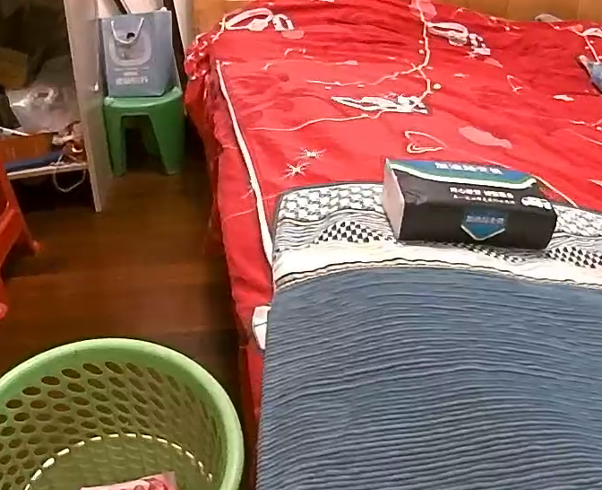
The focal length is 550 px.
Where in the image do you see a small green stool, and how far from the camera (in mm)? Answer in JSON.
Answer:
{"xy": [169, 130], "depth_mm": 1803}

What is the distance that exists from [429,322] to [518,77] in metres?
1.185

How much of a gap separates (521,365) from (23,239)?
1387 mm

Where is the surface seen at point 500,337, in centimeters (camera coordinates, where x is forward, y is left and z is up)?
(40.8, -15.7, -6.6)

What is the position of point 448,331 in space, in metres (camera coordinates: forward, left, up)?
(0.411, -0.114, -0.062)

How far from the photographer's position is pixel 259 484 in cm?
34.8

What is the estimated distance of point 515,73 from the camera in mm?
1409

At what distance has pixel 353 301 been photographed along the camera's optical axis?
45.3 cm

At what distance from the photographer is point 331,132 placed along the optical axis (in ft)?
2.576

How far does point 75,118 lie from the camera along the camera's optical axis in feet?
5.150

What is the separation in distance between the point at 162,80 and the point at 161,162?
302mm

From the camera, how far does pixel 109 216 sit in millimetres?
1610

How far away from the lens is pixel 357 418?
355 mm

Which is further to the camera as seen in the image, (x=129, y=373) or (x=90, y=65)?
(x=90, y=65)

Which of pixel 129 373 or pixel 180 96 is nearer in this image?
pixel 129 373

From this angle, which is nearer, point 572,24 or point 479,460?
point 479,460

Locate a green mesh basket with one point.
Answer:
(18,421)

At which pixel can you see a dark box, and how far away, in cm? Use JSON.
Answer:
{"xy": [466, 203], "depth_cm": 53.0}

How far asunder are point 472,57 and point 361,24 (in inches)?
12.72

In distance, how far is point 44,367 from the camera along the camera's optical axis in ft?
1.640
